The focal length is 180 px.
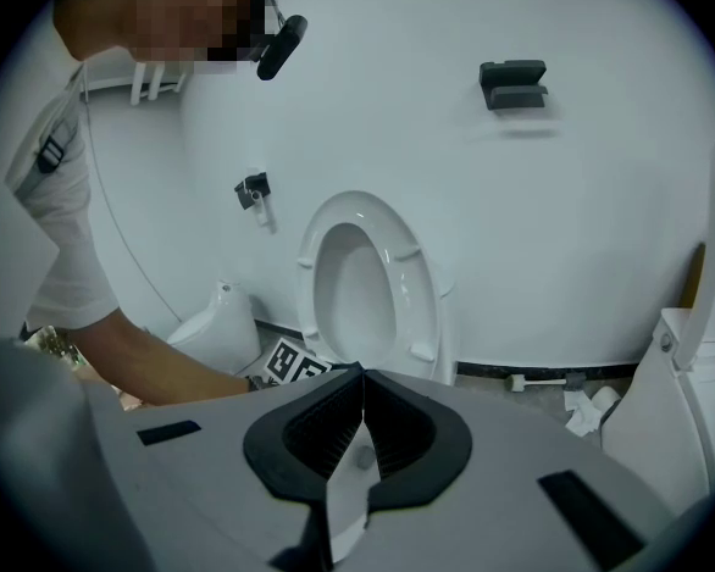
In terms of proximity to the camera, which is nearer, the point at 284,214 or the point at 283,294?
the point at 284,214

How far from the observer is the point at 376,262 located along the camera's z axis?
1.201ft

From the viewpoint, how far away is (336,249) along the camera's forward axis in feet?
1.350

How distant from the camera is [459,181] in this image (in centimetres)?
44.6

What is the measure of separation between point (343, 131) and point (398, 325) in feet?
2.168

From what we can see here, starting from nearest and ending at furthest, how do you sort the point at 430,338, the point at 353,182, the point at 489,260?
the point at 430,338
the point at 489,260
the point at 353,182

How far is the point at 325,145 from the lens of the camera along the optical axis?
0.589 m

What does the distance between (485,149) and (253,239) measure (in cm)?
127.0

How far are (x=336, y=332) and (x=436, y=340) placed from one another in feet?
0.857

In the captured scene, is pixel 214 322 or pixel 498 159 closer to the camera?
pixel 498 159

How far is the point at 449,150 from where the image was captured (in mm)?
418

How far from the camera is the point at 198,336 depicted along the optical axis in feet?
3.001

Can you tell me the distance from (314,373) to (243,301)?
114.2cm

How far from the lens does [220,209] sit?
46.00 inches

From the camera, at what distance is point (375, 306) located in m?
0.399

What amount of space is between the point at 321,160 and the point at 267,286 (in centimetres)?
95.0

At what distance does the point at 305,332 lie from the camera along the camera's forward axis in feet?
1.699

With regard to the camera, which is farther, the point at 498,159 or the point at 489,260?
the point at 489,260

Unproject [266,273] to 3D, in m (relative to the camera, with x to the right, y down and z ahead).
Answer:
(-0.624, -0.081, 1.197)

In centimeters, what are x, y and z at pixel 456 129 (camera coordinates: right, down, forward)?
(27.5, -43.7, 37.8)

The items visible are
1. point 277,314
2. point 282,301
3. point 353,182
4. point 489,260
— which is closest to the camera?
point 489,260

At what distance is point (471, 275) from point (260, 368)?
4.496 ft

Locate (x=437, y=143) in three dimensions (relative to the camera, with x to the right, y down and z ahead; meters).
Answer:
(0.229, -0.414, 0.424)
